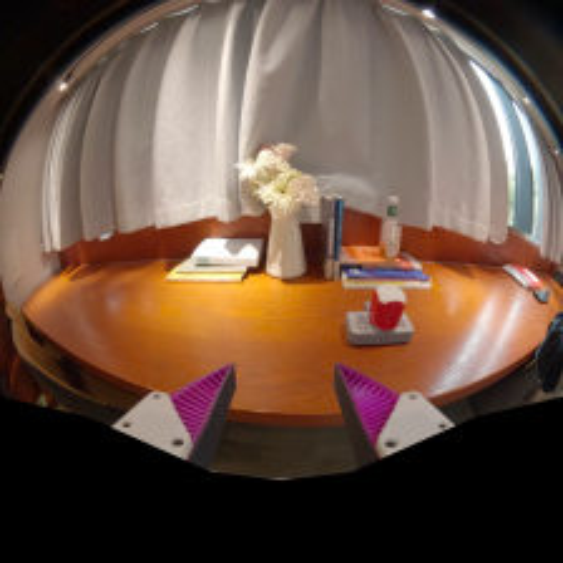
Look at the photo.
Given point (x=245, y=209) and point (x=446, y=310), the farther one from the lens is point (x=245, y=209).
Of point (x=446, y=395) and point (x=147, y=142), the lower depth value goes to point (x=446, y=395).
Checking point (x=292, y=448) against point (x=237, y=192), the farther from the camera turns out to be point (x=292, y=448).
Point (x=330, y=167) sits 668 mm from the camera.
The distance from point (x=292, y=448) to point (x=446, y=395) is 865 mm.
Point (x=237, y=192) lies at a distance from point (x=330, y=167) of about 330 mm.
